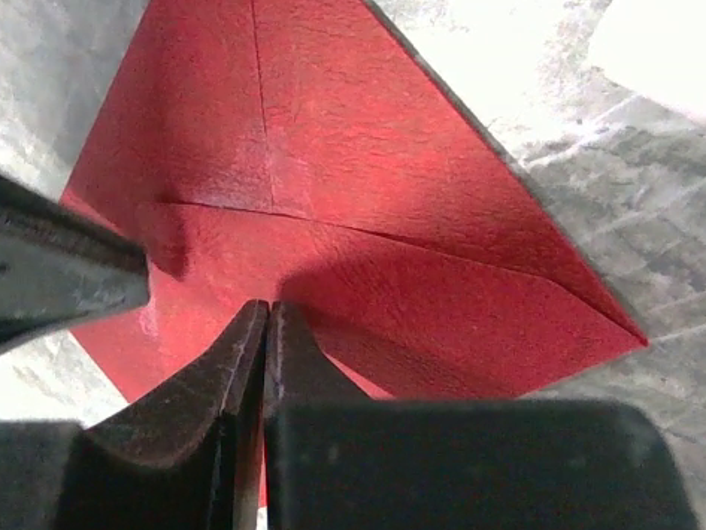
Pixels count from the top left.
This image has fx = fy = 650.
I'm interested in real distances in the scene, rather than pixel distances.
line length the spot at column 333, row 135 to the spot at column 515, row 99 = 1.4 in
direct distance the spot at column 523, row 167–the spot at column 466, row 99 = 0.6 in
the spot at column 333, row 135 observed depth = 4.8 in
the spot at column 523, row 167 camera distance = 4.2 in
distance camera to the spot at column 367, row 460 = 1.3 in
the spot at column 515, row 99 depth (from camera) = 4.0 in
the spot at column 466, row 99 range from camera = 4.2 in
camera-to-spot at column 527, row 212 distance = 4.2 in
